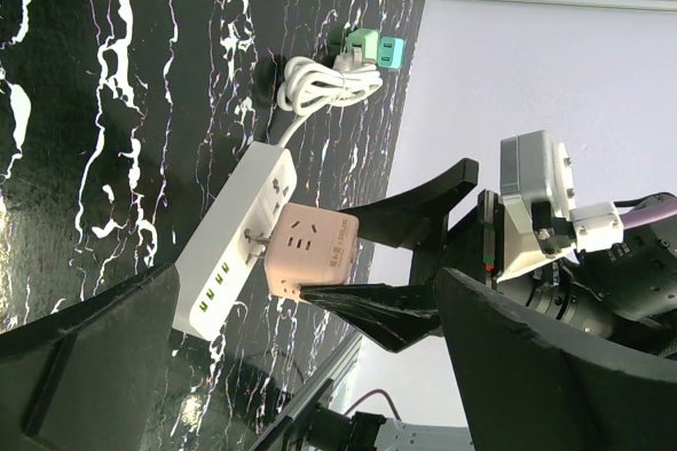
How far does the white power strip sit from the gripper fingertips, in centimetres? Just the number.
18.2
